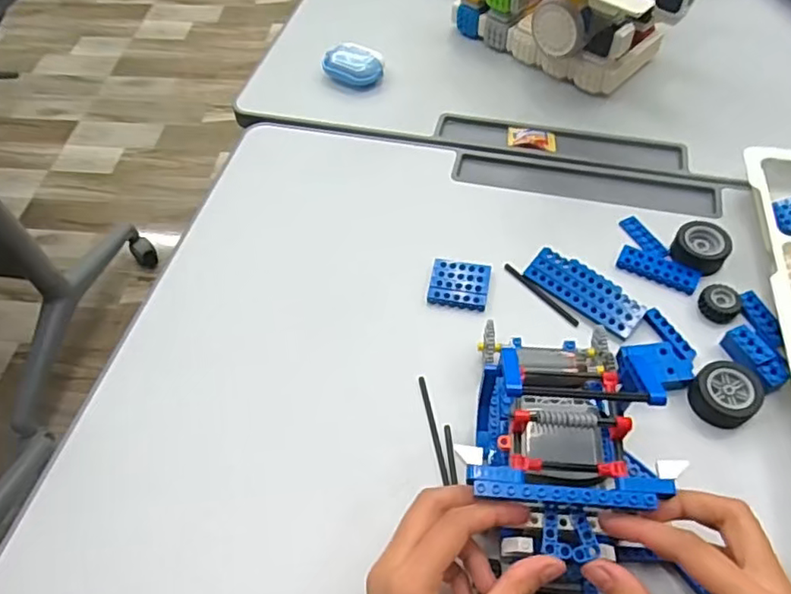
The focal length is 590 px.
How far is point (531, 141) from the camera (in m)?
0.585
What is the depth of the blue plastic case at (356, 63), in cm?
65.1
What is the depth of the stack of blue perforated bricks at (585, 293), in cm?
47.3
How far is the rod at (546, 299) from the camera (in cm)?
48.2
